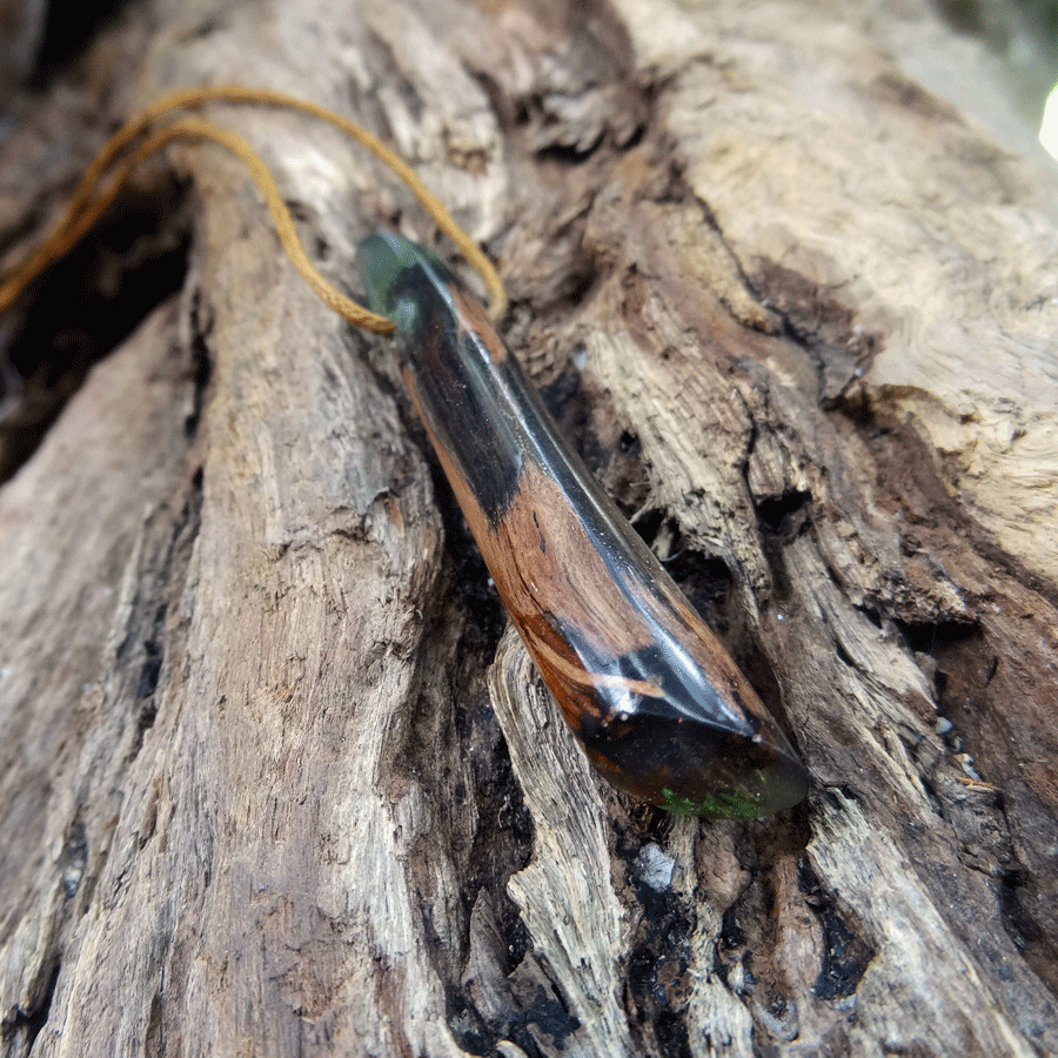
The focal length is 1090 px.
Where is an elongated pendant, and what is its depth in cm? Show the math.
Position in the image: (580, 568)
Edges: (368, 239), (735, 812)
Span in pixels = √((735 - 368)² + (812 - 239)²) = 680 px
Physical span ≈ 4.8 cm
Distance = focal length × physical span / span in pixels = 1090 × 4.8 / 680 = 7.7 cm
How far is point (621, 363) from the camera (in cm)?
9.7
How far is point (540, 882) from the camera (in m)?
0.08
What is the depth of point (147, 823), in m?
0.08
